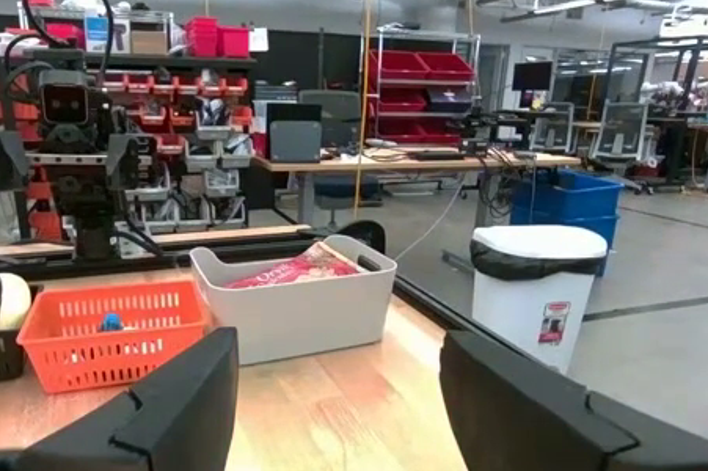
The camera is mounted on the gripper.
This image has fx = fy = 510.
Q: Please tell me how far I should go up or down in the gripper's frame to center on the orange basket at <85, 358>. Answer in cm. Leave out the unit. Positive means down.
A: 16.5
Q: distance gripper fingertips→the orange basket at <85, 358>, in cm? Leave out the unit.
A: 35.6
